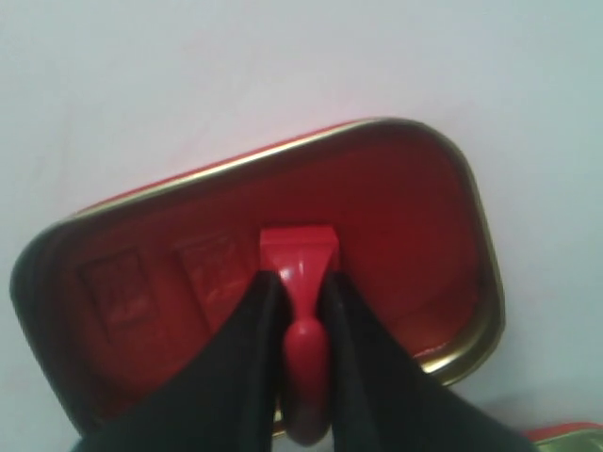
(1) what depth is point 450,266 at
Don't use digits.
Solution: Fourteen centimetres
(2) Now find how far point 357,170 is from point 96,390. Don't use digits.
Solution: Ten centimetres
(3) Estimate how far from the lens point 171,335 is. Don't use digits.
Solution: Fourteen centimetres
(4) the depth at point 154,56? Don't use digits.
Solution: Fourteen centimetres
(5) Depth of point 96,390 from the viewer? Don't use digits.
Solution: Fourteen centimetres
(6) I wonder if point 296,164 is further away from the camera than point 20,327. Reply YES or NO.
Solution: NO
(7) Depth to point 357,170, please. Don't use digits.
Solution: Thirteen centimetres
